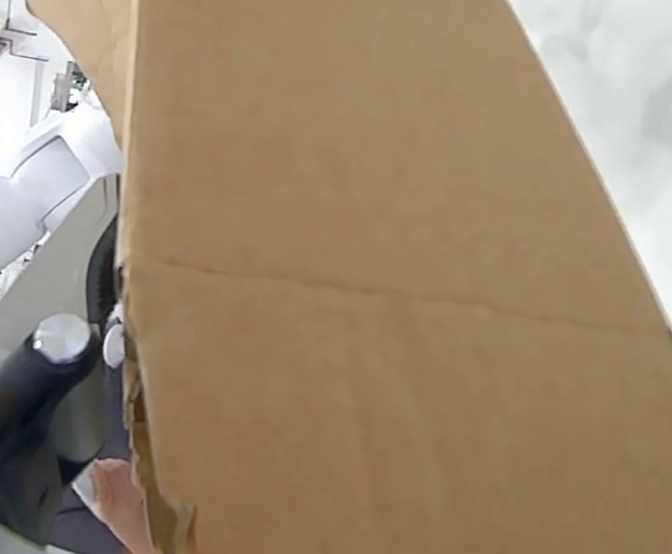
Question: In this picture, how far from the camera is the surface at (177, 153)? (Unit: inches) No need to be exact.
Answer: about 3 inches

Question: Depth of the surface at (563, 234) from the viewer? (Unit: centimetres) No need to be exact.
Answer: about 9 centimetres

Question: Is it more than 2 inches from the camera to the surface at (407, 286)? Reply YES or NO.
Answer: YES

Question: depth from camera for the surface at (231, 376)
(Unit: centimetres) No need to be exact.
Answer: about 7 centimetres

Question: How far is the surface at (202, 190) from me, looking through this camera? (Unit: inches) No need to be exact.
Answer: about 3 inches

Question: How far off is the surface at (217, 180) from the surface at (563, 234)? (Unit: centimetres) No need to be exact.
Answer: about 5 centimetres

